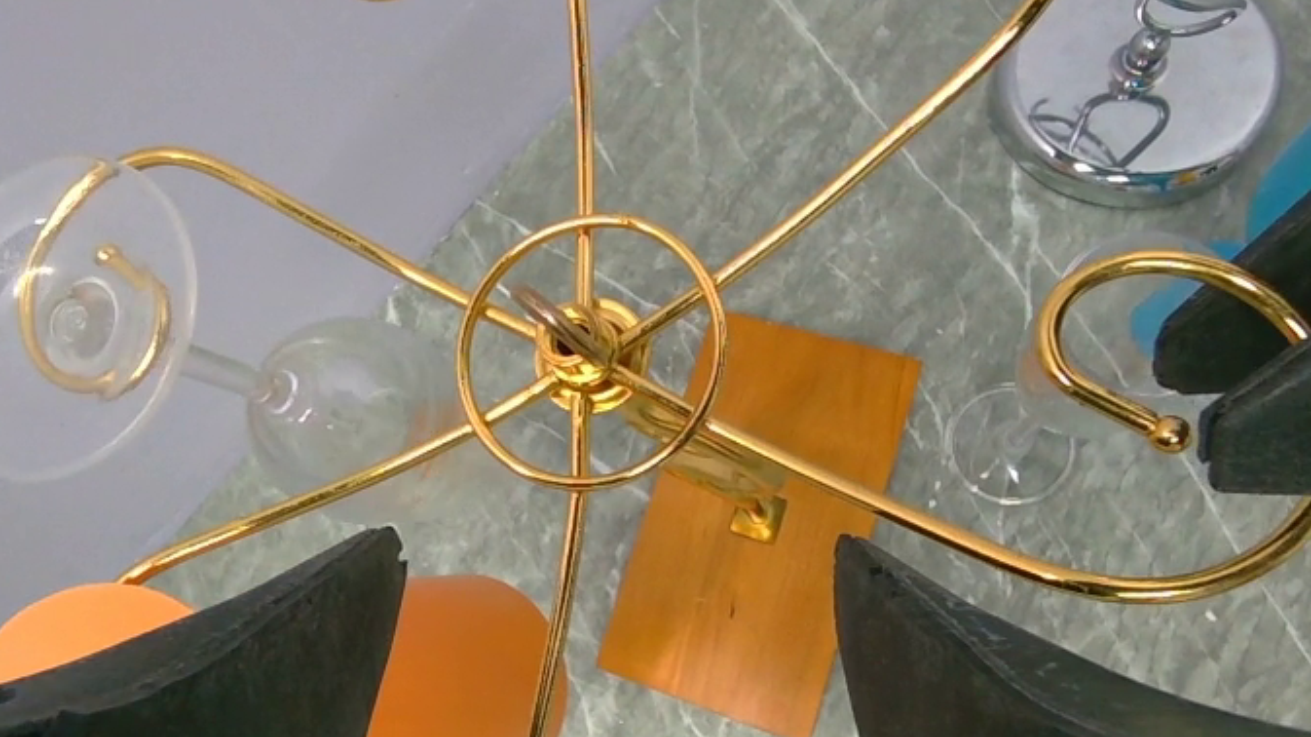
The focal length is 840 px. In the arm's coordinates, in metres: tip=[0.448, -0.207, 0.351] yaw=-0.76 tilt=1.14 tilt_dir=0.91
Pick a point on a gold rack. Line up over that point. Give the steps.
Gold rack: at (589, 334)
Spot straight below the gripper: (761, 626)
Gap right in the image ≈ -0.007 m
Gap up in the image ≈ 0.042 m
Image right, in the arm's axes = (cos(yaw), sin(yaw)) = (cos(-0.76), sin(-0.76)) = (0.725, -0.689)
Image up, in the arm's axes = (-sin(yaw), cos(yaw)) = (0.689, 0.725)
Move = gap right · image right + gap up · image up = -0.007 · (0.725, -0.689) + 0.042 · (0.689, 0.725) = (0.024, 0.035) m
New position = tip + move = (0.448, -0.207) + (0.024, 0.035) = (0.472, -0.172) m
Length of the move = √(0.024² + 0.035²) = 0.042 m
Already lined up (within 0.02 m)? 0.042 ≥ 0.02, so no
